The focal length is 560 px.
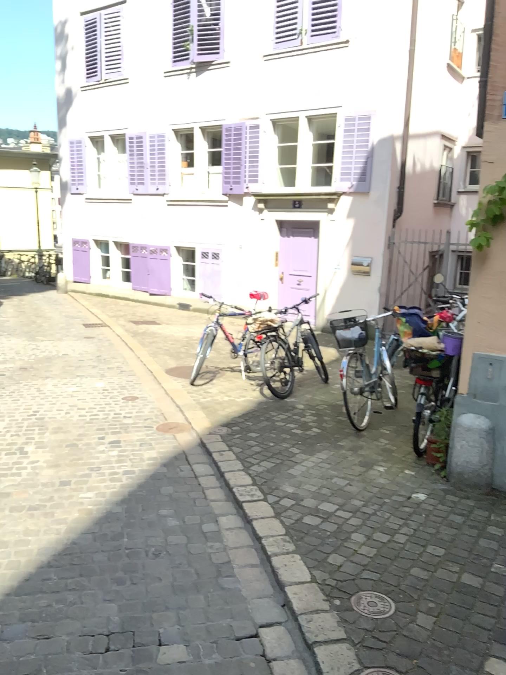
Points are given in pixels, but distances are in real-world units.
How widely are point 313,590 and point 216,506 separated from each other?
990mm

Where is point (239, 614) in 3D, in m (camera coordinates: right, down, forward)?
(-0.06, 1.18, 2.39)

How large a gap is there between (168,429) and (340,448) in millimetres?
1422

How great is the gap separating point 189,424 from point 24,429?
4.49ft

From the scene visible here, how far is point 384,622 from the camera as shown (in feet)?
7.60

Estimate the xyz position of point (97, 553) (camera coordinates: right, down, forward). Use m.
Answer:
(-0.78, 1.09, 2.82)

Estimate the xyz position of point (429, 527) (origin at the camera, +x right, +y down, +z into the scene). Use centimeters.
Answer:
(99, 108, 319)

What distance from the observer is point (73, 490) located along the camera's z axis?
356cm

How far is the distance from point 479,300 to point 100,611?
2.87m

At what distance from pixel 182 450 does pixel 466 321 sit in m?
2.25

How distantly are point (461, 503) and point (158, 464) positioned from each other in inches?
80.3

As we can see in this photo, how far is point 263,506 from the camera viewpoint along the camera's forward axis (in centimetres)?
337

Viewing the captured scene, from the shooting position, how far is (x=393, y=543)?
9.75 ft

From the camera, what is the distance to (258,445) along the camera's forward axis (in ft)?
14.4

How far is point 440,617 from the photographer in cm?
237

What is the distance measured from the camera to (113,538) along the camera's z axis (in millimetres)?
2979

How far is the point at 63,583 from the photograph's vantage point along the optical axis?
256 centimetres

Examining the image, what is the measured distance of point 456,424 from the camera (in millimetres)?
3811
